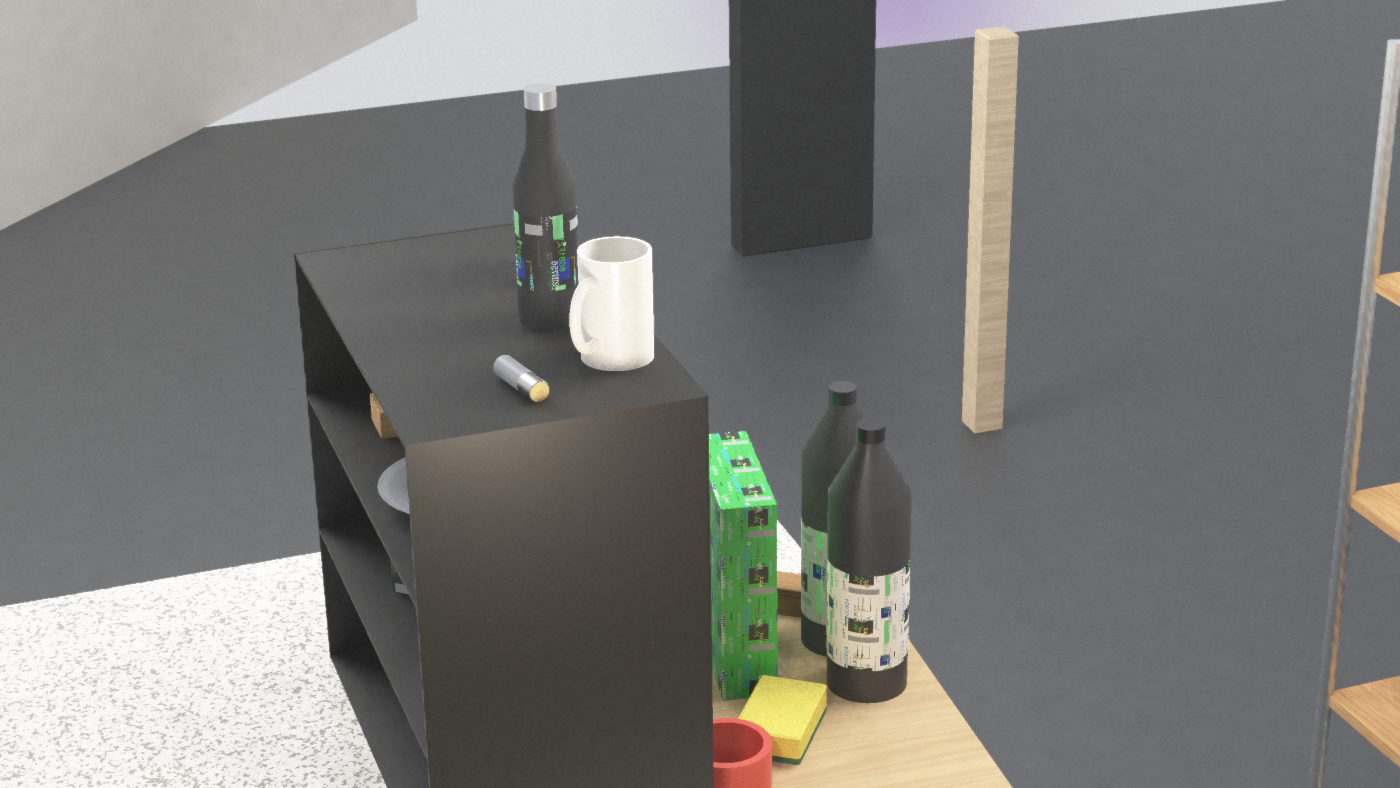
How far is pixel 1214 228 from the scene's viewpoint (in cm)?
602.6

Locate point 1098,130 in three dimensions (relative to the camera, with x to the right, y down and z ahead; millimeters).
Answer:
(1097, -725, 6724)

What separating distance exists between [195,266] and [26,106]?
0.686 m

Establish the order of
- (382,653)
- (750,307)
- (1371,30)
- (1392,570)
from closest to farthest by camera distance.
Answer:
(382,653) → (1392,570) → (750,307) → (1371,30)

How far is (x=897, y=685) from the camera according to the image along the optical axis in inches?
103.61

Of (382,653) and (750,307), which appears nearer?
(382,653)

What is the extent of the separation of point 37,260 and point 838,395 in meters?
3.781

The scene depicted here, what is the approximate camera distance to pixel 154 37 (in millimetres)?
6584

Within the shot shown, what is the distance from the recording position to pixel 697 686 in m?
2.309

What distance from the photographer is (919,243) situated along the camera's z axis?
234.71 inches

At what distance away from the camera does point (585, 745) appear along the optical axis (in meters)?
2.292

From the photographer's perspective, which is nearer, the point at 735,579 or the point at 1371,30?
the point at 735,579

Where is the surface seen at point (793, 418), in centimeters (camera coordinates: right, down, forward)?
(19.4, 5.1, 506.0)

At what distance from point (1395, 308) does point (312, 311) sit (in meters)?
3.593

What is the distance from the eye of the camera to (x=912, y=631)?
4.261 m

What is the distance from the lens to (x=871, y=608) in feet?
8.456

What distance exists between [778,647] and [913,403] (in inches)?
95.47

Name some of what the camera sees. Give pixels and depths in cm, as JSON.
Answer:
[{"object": "battery", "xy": [521, 378], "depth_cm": 218.7}, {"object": "mug", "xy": [614, 304], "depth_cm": 221.5}]
